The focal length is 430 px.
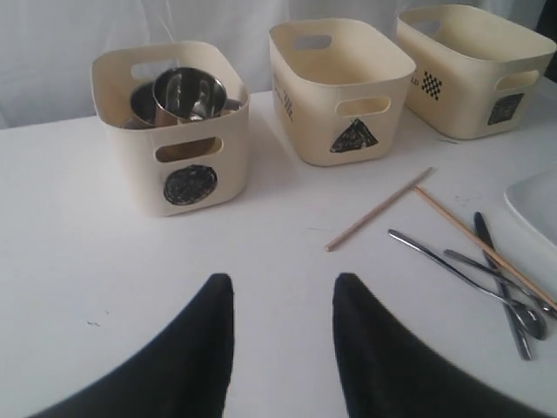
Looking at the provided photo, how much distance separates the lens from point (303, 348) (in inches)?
16.32

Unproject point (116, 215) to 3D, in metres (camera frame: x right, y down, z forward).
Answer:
(-0.212, 0.034, 0.565)

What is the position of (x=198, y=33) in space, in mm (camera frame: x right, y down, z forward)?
(-144, -286, 791)

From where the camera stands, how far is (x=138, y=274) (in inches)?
19.23

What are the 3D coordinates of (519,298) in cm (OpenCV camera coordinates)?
(26.2, 11.7, 46.8)

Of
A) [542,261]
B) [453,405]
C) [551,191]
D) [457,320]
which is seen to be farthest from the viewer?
[551,191]

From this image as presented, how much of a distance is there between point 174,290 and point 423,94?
1.740 ft

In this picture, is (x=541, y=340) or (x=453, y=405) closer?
(x=453, y=405)

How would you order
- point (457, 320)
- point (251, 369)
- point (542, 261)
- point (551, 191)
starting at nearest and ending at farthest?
point (251, 369) → point (457, 320) → point (542, 261) → point (551, 191)

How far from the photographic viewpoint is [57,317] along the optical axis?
443 mm

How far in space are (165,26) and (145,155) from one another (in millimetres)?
381

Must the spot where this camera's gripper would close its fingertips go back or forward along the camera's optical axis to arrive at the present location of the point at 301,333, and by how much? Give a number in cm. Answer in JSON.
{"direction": "forward", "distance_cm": 30.8}

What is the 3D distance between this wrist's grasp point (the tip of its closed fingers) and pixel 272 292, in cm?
36.0

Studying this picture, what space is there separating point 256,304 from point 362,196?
9.21 inches

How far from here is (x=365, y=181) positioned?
63.1cm

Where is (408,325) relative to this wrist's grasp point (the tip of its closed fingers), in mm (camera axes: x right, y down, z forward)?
(25, -4, -32)

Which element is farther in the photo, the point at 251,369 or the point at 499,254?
the point at 499,254

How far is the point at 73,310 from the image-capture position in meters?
0.449

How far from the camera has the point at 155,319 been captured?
1.449 ft

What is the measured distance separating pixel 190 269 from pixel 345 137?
0.284 meters

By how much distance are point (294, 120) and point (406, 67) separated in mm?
174

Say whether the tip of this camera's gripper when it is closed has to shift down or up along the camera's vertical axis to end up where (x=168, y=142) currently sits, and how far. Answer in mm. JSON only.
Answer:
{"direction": "up", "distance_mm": 84}

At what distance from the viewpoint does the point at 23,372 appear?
396 millimetres

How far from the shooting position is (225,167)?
21.35 inches

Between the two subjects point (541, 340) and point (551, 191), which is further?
point (551, 191)

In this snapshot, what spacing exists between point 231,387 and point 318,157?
35.4 centimetres

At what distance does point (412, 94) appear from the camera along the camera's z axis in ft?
2.530
